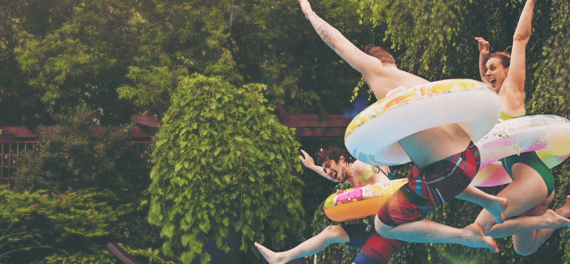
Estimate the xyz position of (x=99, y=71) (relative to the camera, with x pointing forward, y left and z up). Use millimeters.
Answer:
(10008, 3439, 1115)

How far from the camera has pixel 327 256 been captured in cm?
591

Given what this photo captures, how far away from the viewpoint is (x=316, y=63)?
1042 cm

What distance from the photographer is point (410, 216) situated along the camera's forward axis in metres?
2.54

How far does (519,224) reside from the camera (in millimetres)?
2779

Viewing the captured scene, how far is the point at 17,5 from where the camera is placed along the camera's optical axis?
11.0m

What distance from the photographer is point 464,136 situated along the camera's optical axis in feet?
8.45

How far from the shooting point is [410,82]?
2.60 metres

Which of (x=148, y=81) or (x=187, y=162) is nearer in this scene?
(x=187, y=162)

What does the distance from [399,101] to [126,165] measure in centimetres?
800

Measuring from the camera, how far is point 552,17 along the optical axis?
440 centimetres

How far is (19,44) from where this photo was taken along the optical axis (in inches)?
441

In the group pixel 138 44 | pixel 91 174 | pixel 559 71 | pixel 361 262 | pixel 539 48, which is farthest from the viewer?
pixel 138 44

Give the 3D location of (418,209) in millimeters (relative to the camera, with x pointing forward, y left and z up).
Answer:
(2526, -637, -368)

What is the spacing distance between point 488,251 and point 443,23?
6.75 feet

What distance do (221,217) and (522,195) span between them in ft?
15.5

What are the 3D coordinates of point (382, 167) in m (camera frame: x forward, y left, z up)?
(5.32, -0.98, -0.36)

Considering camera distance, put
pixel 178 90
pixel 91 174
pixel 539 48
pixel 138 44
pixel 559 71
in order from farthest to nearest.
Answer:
pixel 138 44
pixel 91 174
pixel 178 90
pixel 539 48
pixel 559 71

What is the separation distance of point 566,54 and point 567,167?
2.89ft

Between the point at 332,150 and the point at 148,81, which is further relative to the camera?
the point at 148,81

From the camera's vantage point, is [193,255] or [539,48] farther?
[193,255]

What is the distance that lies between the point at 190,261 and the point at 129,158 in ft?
11.1

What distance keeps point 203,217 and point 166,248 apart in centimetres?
68
